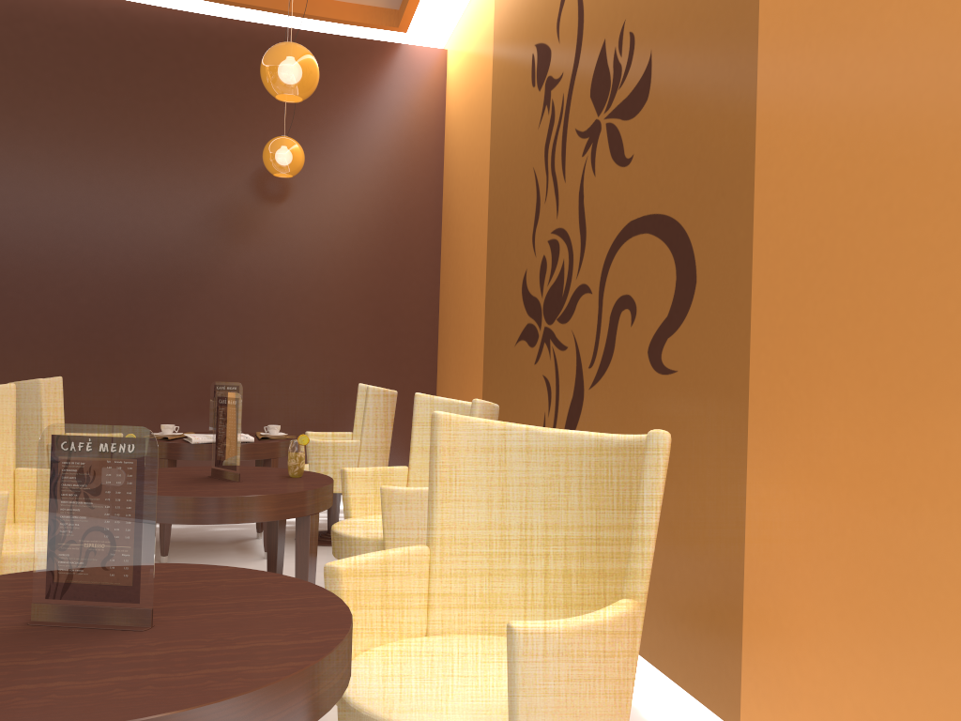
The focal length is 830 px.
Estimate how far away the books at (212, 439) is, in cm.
478.4
